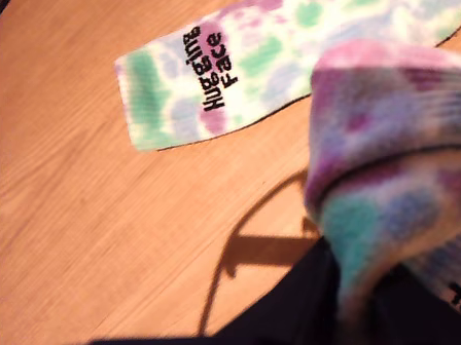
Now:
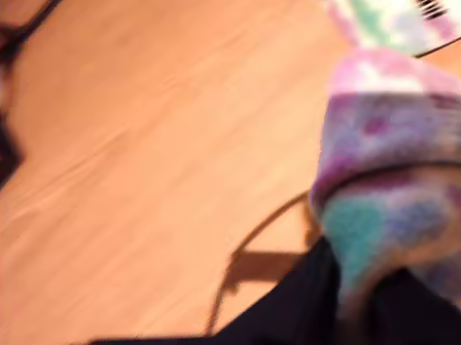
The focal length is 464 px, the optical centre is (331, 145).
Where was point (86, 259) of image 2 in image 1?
[55, 260]
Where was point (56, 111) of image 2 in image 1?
[12, 115]
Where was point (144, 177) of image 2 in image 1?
[105, 175]
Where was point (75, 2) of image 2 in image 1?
[23, 3]
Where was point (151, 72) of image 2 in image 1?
[104, 69]
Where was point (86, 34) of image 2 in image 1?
[36, 34]
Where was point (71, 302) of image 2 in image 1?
[43, 303]
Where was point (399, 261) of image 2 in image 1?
on the gripper
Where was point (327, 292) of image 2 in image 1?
on the gripper
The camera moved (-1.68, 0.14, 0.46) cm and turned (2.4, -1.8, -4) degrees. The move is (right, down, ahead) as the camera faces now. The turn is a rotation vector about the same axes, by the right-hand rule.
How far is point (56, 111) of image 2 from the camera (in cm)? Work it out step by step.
Same point in image 1: (12, 115)
Lens distortion: small
Without the rotation = (12, 115) rotated by (-2.4, 1.8, 4) degrees = (36, 114)
Disparity in x = 36 − 56 = -20 px
Pixels from centre = 36 − 331 = -295 px
Depth = (focal length × move right − pixels from centre × move ahead) / disparity = (464 × (-1.68) − (-295) × 0.46) / (-20) = (-779.52 − (-135.7)) / (-20) = -643.82 / (-20) = 32.2 cm
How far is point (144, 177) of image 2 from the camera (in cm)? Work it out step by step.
Same point in image 1: (105, 175)
Lens distortion: small
Without the rotation = (105, 175) rotated by (-2.4, 1.8, 4) degrees = (120, 179)
Disparity in x = 120 − 144 = -24 px
Pixels from centre = 120 − 331 = -211 px
Depth = (focal length × move right − pixels from centre × move ahead) / disparity = (464 × (-1.68) − (-211) × 0.46) / (-24) = (-779.52 − (-97.06)) / (-24) = -682.46 / (-24) = 28.4 cm
